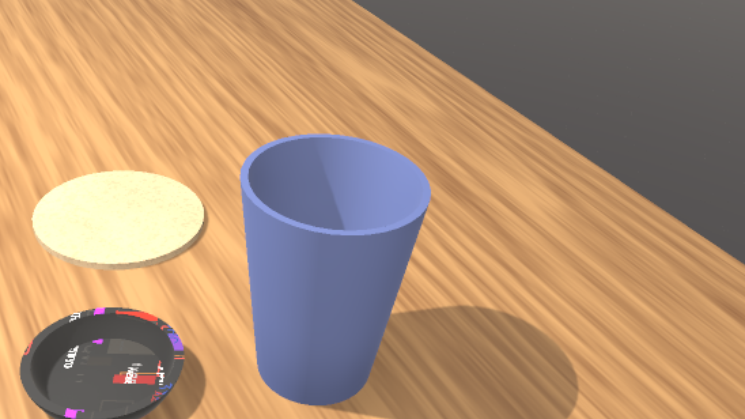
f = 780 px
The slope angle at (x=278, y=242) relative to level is 83 deg.
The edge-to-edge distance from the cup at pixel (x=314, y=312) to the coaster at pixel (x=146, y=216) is 3.0 inches.
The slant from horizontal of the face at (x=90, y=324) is 68 deg.
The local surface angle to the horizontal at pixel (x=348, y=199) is 83 deg.
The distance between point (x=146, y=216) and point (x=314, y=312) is 6.6 inches.
